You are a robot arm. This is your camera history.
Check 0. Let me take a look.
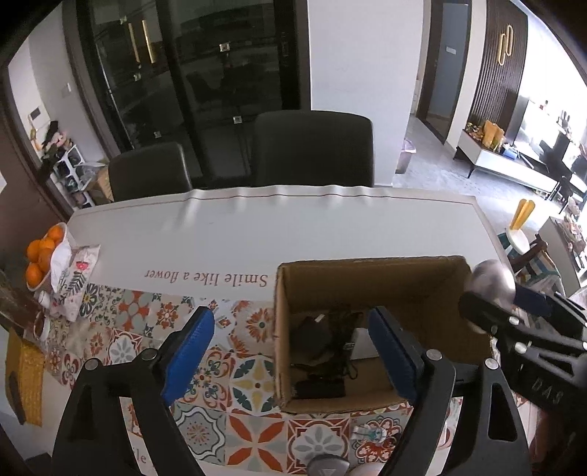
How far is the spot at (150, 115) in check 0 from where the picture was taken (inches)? roughly 46.6 inches
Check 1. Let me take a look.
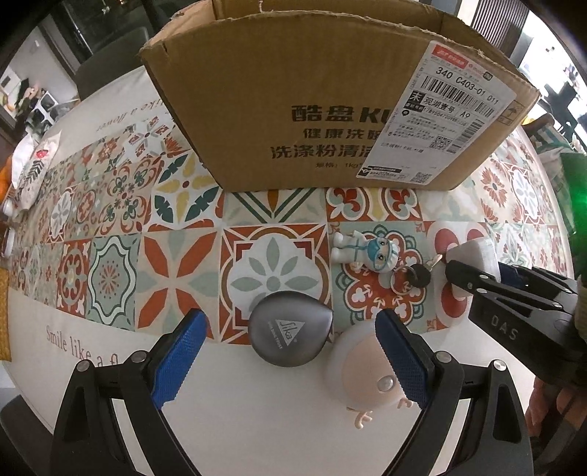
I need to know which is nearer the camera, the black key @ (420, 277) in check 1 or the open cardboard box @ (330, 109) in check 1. the open cardboard box
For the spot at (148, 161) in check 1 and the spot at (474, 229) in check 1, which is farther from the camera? the spot at (148, 161) in check 1
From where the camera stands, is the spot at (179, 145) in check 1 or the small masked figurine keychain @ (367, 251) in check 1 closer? the small masked figurine keychain @ (367, 251) in check 1
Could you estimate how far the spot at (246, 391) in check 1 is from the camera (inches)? roughly 6.0 inches
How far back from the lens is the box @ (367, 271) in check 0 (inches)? roughly 9.4 inches
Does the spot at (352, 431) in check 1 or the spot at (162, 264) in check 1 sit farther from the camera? the spot at (162, 264) in check 1
